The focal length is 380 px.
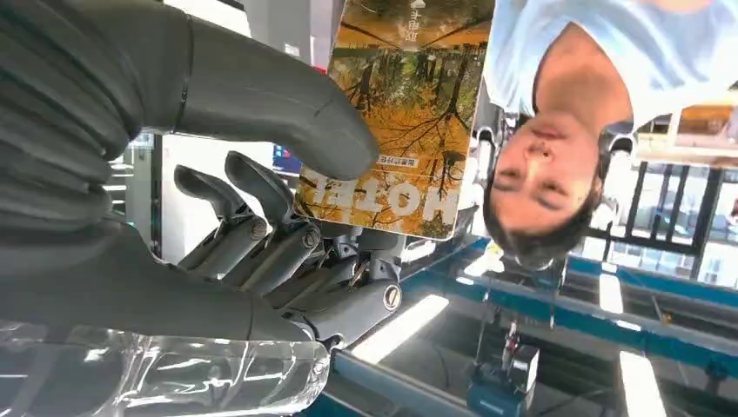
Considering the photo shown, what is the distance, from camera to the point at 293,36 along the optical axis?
1.345m
